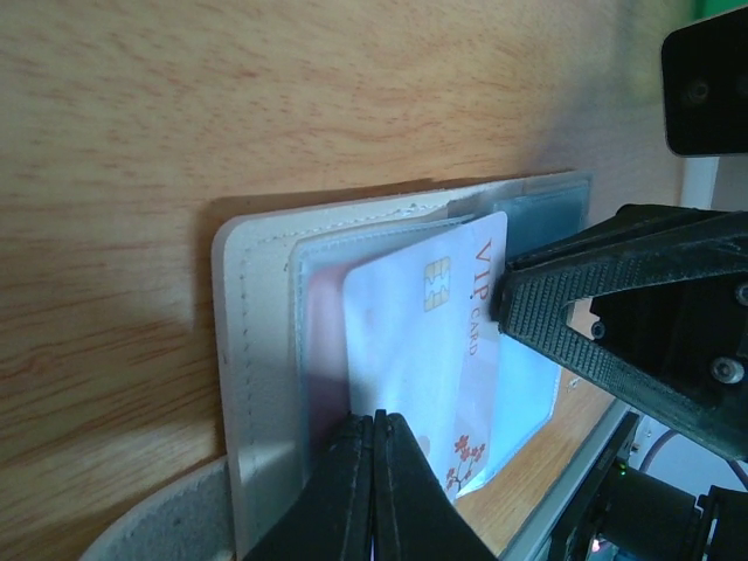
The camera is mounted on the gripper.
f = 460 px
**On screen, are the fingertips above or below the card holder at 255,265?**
below

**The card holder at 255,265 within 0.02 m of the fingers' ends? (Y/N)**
N

